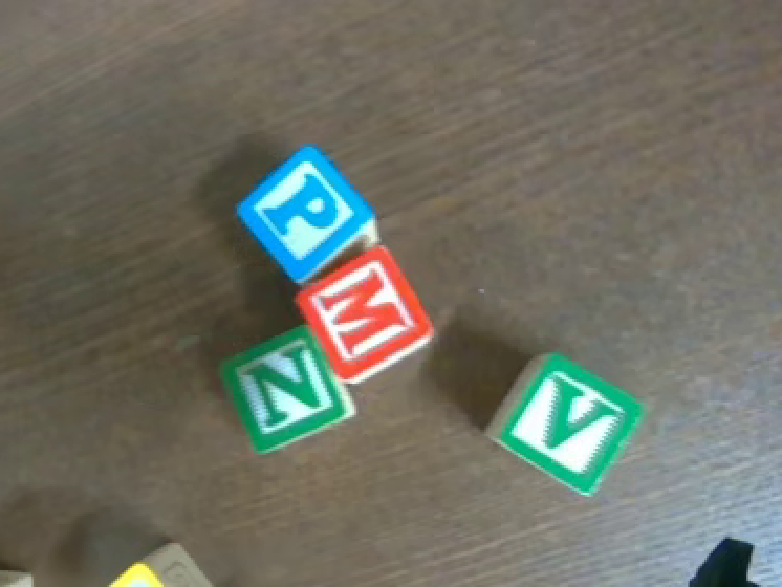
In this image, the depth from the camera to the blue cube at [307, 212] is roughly 20.2 cm.
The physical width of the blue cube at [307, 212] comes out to 3.1 cm.
